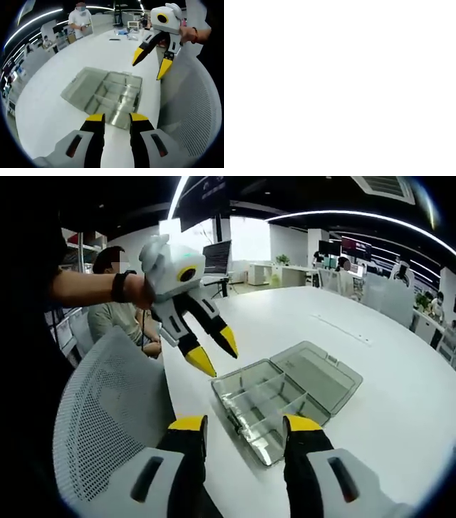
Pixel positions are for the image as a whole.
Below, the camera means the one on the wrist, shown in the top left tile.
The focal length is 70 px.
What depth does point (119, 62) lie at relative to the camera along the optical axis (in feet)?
1.26

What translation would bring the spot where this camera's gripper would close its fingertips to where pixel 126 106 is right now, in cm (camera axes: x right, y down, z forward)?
(2.8, 0.8, 4.2)

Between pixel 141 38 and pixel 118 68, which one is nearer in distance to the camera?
pixel 118 68

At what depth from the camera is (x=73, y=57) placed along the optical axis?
512 millimetres

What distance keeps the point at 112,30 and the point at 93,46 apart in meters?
0.90

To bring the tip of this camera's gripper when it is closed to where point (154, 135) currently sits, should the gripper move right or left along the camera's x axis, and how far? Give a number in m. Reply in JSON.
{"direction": "right", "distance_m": 0.042}

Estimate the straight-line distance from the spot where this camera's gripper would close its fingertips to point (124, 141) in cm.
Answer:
11.1

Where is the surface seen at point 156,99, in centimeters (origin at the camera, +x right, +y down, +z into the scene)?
(14.1, 5.9, 22.0)

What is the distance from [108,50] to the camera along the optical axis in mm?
504

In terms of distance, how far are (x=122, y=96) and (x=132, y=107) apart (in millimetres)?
83

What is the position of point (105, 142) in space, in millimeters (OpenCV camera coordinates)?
(-26, 160, 148)

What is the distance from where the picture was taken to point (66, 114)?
0.665 feet

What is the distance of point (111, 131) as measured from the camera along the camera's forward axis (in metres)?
0.17

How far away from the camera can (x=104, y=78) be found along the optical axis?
248 mm

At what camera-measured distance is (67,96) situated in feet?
0.70

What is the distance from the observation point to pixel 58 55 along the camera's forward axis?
0.66 metres

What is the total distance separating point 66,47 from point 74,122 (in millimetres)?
1098

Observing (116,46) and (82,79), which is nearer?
(82,79)

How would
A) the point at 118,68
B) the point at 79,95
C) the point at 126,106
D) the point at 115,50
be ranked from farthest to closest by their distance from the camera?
the point at 115,50
the point at 118,68
the point at 79,95
the point at 126,106

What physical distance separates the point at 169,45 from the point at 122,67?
0.781ft

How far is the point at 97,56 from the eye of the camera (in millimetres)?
455

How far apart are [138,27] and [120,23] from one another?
1000 mm

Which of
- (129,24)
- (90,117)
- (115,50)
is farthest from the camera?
(129,24)

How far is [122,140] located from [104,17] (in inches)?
61.42

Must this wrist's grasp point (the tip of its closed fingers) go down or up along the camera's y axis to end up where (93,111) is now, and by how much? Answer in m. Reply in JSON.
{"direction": "down", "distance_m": 0.041}

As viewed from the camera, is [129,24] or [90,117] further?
[129,24]

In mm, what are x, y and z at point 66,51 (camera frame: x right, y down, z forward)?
(-579, -355, 688)
